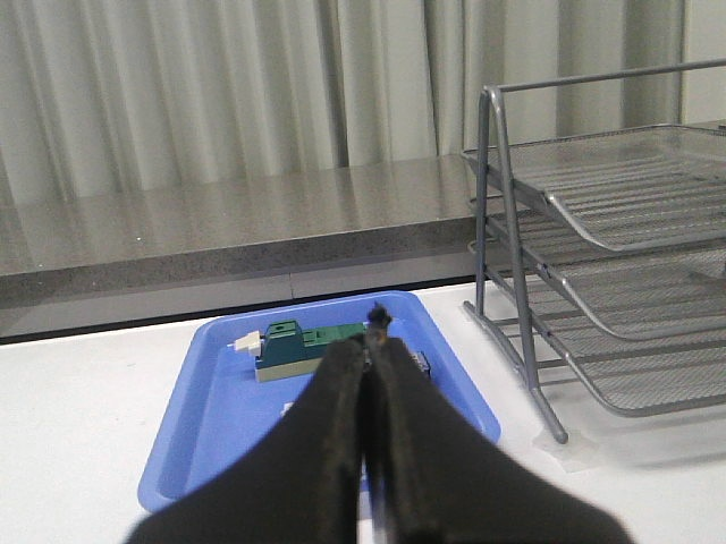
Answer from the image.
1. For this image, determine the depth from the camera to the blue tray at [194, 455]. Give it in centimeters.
roughly 46.5 centimeters
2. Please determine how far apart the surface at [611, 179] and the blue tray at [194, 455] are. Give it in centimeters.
roughly 47.9 centimeters
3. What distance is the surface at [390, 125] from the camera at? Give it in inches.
roughly 52.1 inches
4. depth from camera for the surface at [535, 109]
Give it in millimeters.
roughly 1367 millimeters
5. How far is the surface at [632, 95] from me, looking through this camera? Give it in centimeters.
roughly 138.2 centimeters
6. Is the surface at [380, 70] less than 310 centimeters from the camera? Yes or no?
yes
